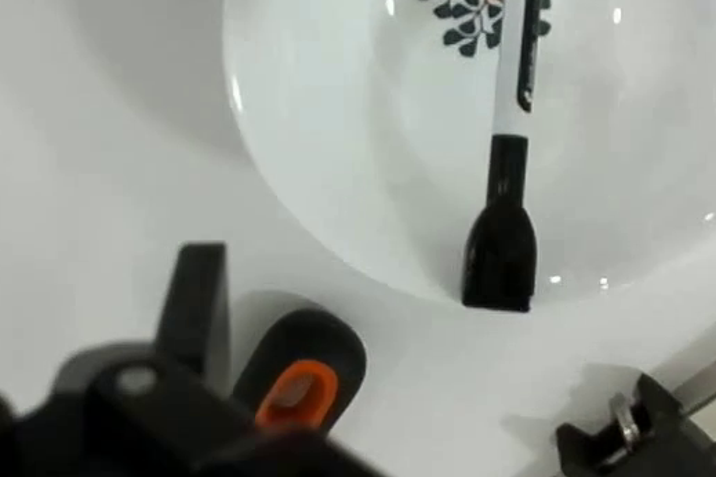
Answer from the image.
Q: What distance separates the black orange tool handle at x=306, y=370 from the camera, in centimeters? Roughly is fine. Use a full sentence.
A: The black orange tool handle at x=306, y=370 lies at roughly 34 cm from the camera.
